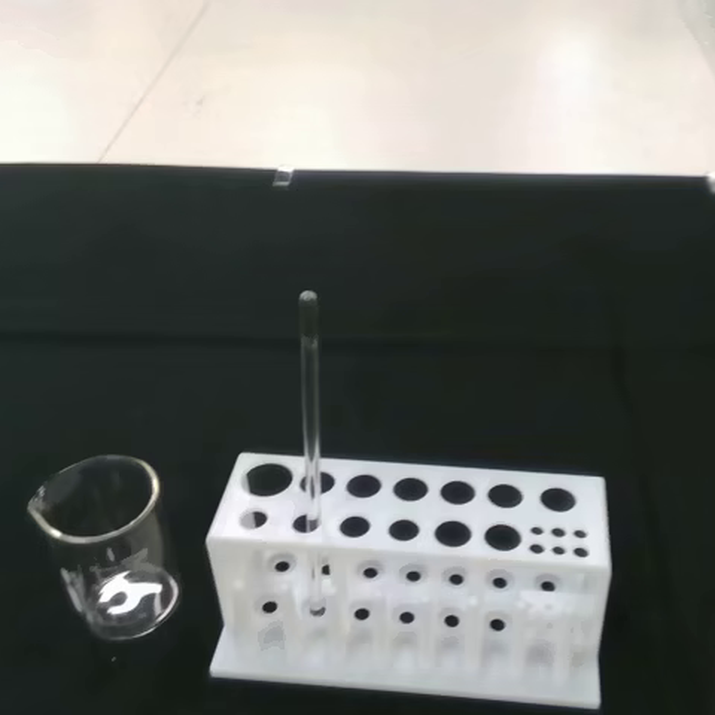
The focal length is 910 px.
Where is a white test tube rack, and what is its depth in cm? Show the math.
Pixel: (411, 590)
Edge pixels: (209, 559), (606, 593)
Apparent span = √((606 - 209)² + (593 - 559)²) = 398 px
Physical span ≈ 22.9 cm
Depth = focal length × physical span / apparent span = 910 × 22.9 / 398 = 52.4 cm
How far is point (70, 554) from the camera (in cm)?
51.2
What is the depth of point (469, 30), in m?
2.908
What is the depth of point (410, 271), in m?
0.893
